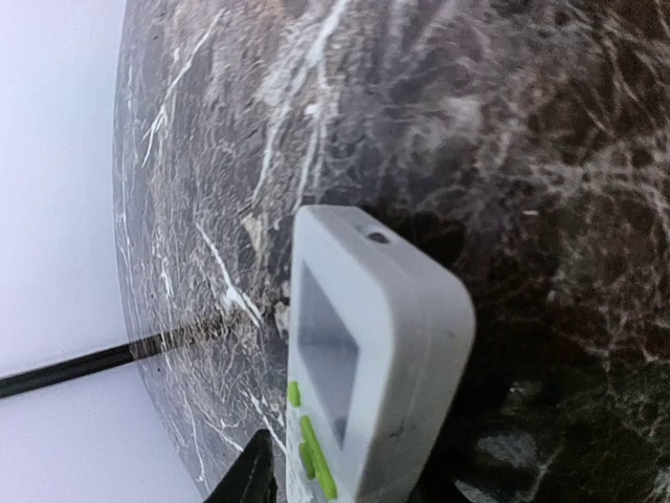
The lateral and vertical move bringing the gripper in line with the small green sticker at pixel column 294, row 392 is 1.2 centimetres to the left and 1.0 centimetres up.
